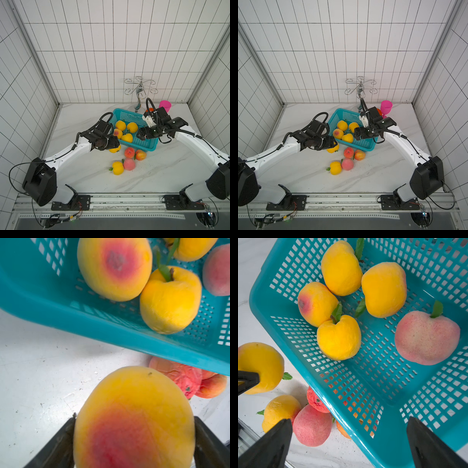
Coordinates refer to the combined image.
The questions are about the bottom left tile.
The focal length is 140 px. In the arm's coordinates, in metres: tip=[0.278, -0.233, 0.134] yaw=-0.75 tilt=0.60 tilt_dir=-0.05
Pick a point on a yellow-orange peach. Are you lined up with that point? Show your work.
Yellow-orange peach: at (134, 389)
Where the gripper would land if it went straight down: (131, 422)
Offset right in the picture ≈ -0.007 m, ignoring height (the point only appears right of the landing spot because of the viewpoint)
Offset up in the picture ≈ 0.029 m
Picture right, in the arm's axes = (cos(yaw), sin(yaw)) = (cos(-0.75), sin(-0.75)) = (0.732, -0.682)
Picture up, in the arm's axes = (-sin(yaw), cos(yaw)) = (0.682, 0.732)
Move = offset right * picture right + offset up * picture up = -0.007 * (0.732, -0.682) + 0.029 * (0.682, 0.732) = (0.015, 0.026) m
Goal = tip + move = (0.278, -0.233) + (0.015, 0.026) = (0.293, -0.207) m
Length of the move = sqrt(0.015^2 + 0.026^2) = 0.030 m
Lined up (within 0.02 m)? 0.030 >= 0.02, so no
